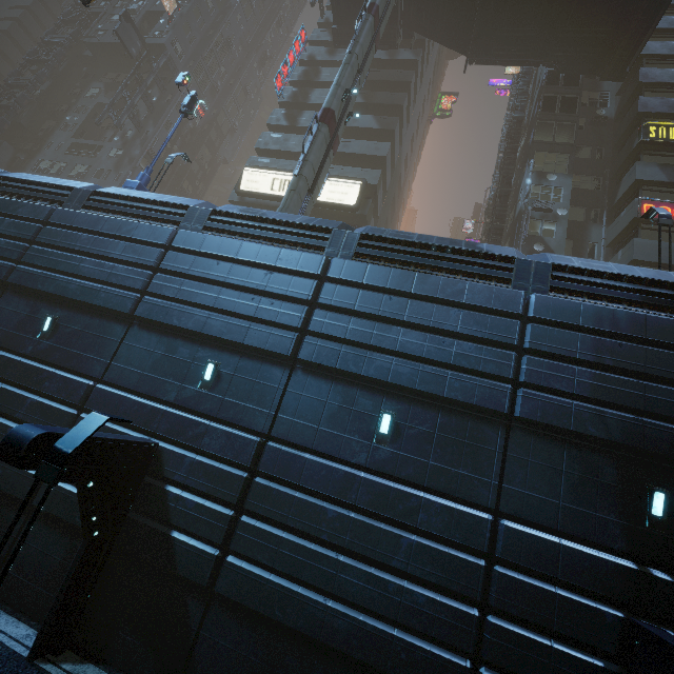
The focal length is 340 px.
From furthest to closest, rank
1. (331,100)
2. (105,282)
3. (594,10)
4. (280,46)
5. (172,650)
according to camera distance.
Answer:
(280,46), (594,10), (331,100), (105,282), (172,650)

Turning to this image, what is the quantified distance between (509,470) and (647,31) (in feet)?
105

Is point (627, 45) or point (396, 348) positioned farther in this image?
point (627, 45)

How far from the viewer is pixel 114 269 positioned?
478 inches

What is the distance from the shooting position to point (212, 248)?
1180 centimetres

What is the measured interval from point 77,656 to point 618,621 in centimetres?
1203

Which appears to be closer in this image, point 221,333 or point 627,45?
point 221,333

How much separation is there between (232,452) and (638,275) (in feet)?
41.4

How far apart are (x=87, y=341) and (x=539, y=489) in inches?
555

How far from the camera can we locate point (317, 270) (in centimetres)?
1083

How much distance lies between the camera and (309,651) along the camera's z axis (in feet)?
24.7

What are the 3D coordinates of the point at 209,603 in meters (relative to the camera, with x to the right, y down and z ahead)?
(-3.15, 6.58, 8.30)

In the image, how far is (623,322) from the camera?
8.83m

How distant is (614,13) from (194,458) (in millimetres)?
36159

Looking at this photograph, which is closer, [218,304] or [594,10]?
[218,304]

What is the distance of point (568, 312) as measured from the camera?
915cm

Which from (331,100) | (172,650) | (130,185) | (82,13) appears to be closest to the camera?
(172,650)

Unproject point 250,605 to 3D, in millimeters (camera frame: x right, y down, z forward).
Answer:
(-2017, 6223, 7824)

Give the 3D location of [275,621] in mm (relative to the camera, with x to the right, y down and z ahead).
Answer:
(-1405, 6498, 7688)

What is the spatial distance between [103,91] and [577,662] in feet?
200

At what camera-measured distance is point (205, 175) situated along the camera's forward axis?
4838 centimetres

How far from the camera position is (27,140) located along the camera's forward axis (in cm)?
4144

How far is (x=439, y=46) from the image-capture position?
4162 cm
